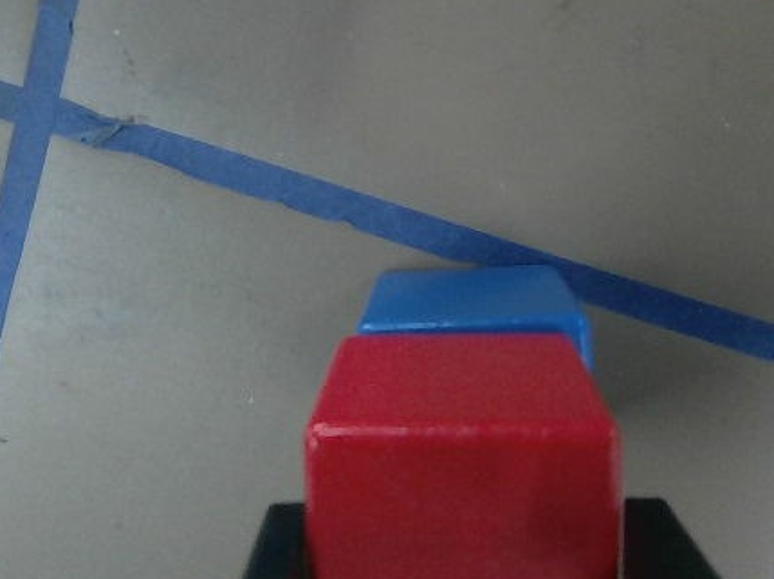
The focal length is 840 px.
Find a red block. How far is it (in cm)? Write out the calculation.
Location: (464, 450)
Endpoints: (307, 504), (617, 504)
Size in the image = 617 - 307 = 310 px
True size ≈ 5.0 cm
Distance from the camera = focal length · true size / size in the image = 840 · 5.0 / 310 = 13.5 cm
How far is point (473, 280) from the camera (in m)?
0.21
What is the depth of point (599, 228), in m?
0.22
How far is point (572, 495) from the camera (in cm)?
13.4
